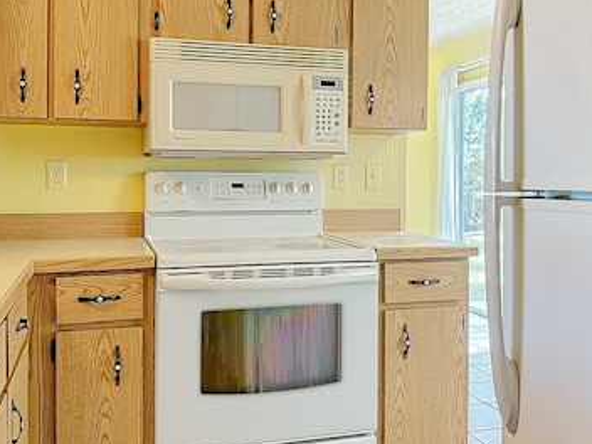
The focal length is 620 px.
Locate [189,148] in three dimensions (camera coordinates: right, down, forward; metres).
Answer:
(-0.38, -0.26, 2.19)

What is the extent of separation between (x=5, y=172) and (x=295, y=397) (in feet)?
4.51

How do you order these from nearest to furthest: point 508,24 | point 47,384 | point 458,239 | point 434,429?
point 508,24 → point 47,384 → point 434,429 → point 458,239

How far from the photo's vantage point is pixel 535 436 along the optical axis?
1166mm

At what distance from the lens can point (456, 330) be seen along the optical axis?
7.67 ft

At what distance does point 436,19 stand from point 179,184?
307 cm

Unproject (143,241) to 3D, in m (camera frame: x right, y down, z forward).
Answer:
(-0.57, 0.07, 2.35)

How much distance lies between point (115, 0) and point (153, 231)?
870 mm

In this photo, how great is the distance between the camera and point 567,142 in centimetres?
104

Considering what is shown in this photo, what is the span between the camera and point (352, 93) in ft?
8.10

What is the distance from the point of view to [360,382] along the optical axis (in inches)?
85.8

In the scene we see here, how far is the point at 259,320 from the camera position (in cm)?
206

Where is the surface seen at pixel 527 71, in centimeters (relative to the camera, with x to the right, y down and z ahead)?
(43, -28, 115)

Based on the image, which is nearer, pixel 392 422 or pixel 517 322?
pixel 517 322

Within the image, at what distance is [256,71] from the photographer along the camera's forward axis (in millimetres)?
2260

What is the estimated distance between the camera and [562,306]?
108 cm

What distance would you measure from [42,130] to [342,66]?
1189 millimetres

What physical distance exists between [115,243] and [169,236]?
226 mm

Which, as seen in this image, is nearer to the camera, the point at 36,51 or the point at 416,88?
the point at 36,51

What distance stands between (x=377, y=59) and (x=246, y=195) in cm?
76

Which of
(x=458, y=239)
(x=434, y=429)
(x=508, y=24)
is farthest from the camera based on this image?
(x=458, y=239)

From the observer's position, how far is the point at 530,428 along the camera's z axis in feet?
3.88

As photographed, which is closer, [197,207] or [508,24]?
[508,24]
